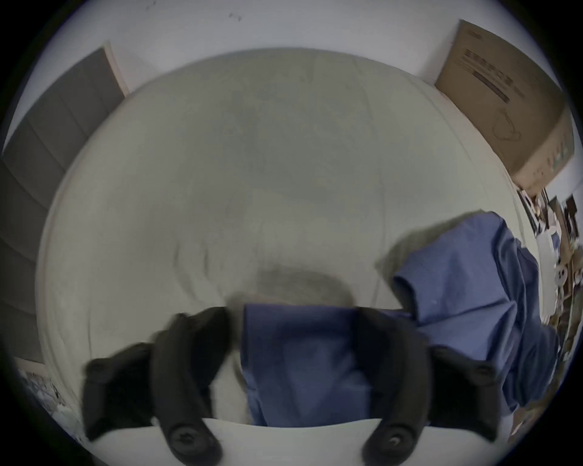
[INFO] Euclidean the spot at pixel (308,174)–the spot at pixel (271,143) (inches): 2.0
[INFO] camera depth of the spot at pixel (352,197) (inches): 4.9
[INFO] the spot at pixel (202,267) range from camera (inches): 4.1
